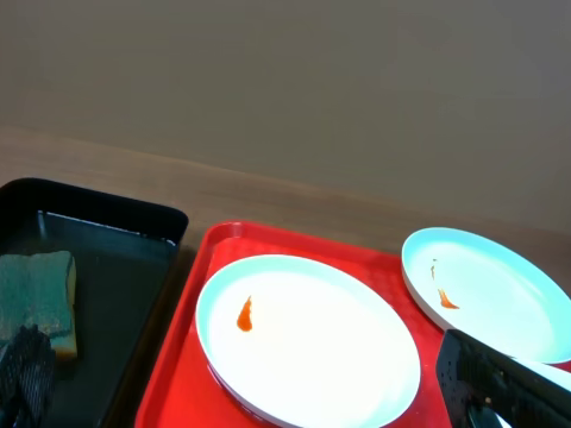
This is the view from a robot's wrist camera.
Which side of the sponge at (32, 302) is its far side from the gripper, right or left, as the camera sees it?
left

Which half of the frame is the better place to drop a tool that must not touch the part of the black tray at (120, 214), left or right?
right

